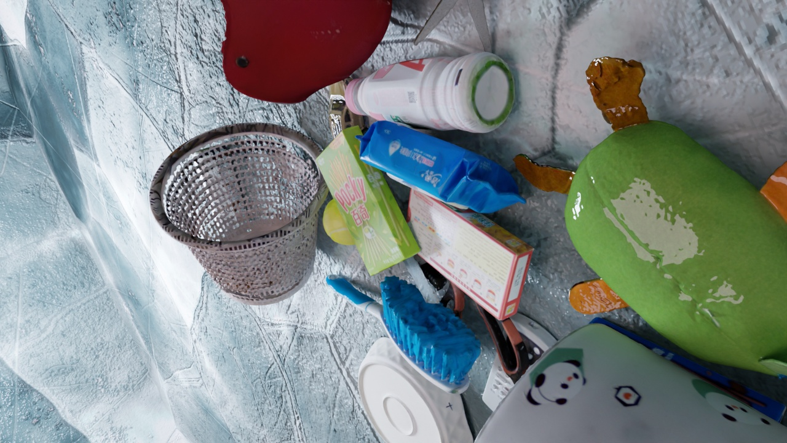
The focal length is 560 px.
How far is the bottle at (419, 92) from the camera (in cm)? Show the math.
Edges: (345, 92), (514, 92)
Actual span ≈ 16.4 cm
Apparent span = 514 - 345 = 169 px
Depth = focal length · actual span / apparent span = 560 · 16.4 / 169 = 54.3 cm
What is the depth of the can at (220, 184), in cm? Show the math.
Edges: (225, 138), (224, 241)
Actual span ≈ 17.7 cm
Apparent span = √((225 - 224)² + (241 - 138)²) = 103 px
Depth = focal length · actual span / apparent span = 560 · 17.7 / 103 = 96.2 cm
